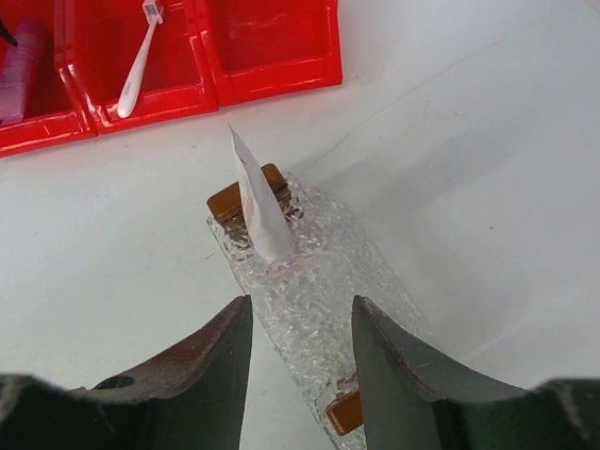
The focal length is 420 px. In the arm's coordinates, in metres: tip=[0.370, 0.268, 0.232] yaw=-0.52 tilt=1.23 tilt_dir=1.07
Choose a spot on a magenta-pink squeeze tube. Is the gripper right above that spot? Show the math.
Magenta-pink squeeze tube: pixel (5, 106)
Going straight down, the gripper lands at: (320, 361)
Offset right in the picture ~ -0.300 m
Offset up in the picture ~ 0.238 m
Picture right, in the arm's axes = (cos(yaw), sin(yaw)) = (cos(-0.52), sin(-0.52)) = (0.868, -0.497)
Picture up, in the arm's axes = (-sin(yaw), cos(yaw)) = (0.497, 0.868)
Move = offset right * picture right + offset up * picture up = -0.300 * (0.868, -0.497) + 0.238 * (0.497, 0.868) = (-0.142, 0.356) m
Target = tip + move = (0.370, 0.268) + (-0.142, 0.356) = (0.228, 0.624) m
Length of the move = sqrt((-0.142)**2 + 0.356**2) = 0.383 m
Lined up (within 0.02 m)? 0.383 >= 0.02, so no
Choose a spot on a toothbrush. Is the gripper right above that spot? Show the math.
Toothbrush: pixel (131, 82)
Going straight down, the gripper lands at: (320, 361)
Offset right in the picture ~ -0.171 m
Offset up in the picture ~ 0.250 m
Picture right, in the arm's axes = (cos(yaw), sin(yaw)) = (cos(-0.52), sin(-0.52)) = (0.868, -0.497)
Picture up, in the arm's axes = (-sin(yaw), cos(yaw)) = (0.497, 0.868)
Move = offset right * picture right + offset up * picture up = -0.171 * (0.868, -0.497) + 0.250 * (0.497, 0.868) = (-0.024, 0.302) m
Target = tip + move = (0.370, 0.268) + (-0.024, 0.302) = (0.346, 0.570) m
Length of the move = sqrt((-0.024)**2 + 0.302**2) = 0.303 m
Lined up (within 0.02 m)? 0.303 >= 0.02, so no
